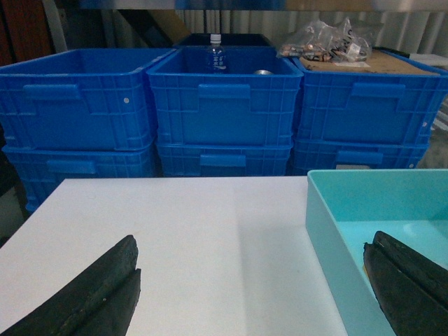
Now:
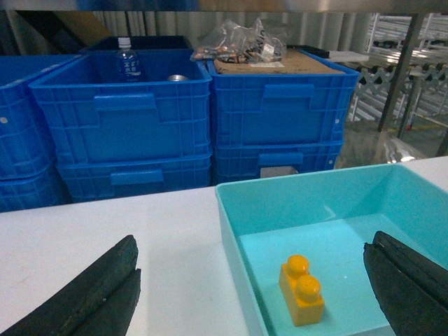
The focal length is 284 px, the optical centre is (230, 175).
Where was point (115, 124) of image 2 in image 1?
[212, 111]
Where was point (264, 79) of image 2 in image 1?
[354, 77]
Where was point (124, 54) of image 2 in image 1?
[214, 50]
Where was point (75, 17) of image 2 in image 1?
[164, 15]
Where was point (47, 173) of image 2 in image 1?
[149, 149]
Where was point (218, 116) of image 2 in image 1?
[302, 110]
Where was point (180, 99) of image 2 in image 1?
[273, 92]
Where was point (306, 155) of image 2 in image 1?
[386, 156]
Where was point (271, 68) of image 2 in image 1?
[356, 67]
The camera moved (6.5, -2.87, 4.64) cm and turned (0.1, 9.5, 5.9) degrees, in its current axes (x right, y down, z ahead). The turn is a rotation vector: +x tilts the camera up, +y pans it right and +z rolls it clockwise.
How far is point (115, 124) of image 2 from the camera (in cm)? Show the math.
In image 1: (212, 111)
Lens distortion: small
Corrected for the turn = (212, 111) rotated by (-0.1, -9.5, -5.9) degrees = (157, 115)
Shift in x = 157 - 115 = 42 px
Pixels from centre = 157 - 230 = -73 px
Depth = (focal length × move right - pixels from centre × move ahead) / shift = (284 × 6.5 - (-73) × 4.64) / 42 = (1846 - (-338.72)) / 42 = 2184.72 / 42 = 52.0 cm
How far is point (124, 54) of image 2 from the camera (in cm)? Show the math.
In image 1: (214, 50)
Lens distortion: small
Corrected for the turn = (214, 50) rotated by (-0.1, -9.5, -5.9) degrees = (153, 52)
Shift in x = 153 - 124 = 29 px
Pixels from centre = 153 - 230 = -77 px
Depth = (focal length × move right - pixels from centre × move ahead) / shift = (284 × 6.5 - (-77) × 4.64) / 29 = (1846 - (-357.28)) / 29 = 2203.28 / 29 = 76.0 cm
